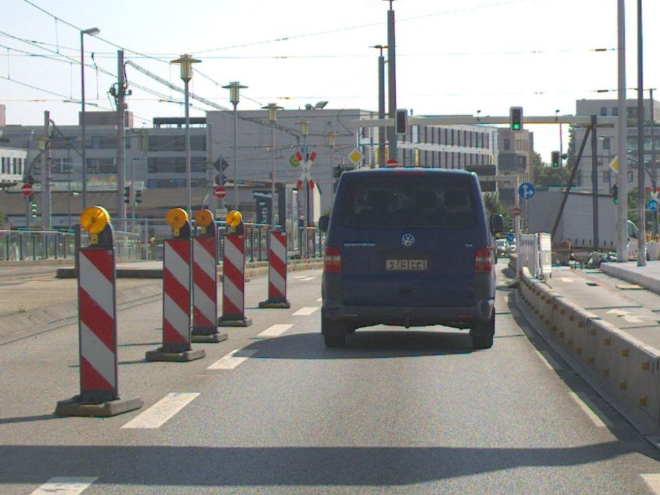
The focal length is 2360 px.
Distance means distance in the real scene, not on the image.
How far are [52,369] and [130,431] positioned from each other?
5802 mm

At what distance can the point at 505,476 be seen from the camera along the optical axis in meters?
13.1

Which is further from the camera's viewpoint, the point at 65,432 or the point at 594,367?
the point at 594,367

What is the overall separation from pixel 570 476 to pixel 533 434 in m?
2.46

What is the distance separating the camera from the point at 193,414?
16.7 meters

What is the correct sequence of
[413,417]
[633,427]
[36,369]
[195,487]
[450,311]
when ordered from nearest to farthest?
1. [195,487]
2. [633,427]
3. [413,417]
4. [36,369]
5. [450,311]

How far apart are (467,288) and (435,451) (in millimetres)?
10117

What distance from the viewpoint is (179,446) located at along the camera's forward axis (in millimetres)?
14497

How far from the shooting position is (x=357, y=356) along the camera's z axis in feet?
76.5

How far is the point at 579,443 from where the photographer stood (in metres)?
15.0

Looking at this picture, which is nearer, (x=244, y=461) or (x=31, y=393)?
(x=244, y=461)

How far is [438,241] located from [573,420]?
8095 mm

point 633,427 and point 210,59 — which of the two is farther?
point 210,59

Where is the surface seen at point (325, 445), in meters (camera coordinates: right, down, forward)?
(-0.03, 1.22, 14.70)

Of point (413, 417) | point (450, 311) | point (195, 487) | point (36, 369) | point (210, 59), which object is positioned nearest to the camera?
point (195, 487)

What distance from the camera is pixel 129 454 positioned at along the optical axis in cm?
1409

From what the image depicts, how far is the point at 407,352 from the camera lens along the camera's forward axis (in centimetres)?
2370

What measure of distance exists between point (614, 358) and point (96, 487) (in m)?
8.60

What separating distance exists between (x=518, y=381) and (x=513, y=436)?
4.94m

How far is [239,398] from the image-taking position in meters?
18.0

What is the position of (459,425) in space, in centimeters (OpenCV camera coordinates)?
(88, 120, 1596)

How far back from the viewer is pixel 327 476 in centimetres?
1296

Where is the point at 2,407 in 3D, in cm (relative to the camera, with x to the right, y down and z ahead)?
(-238, 115, 1723)
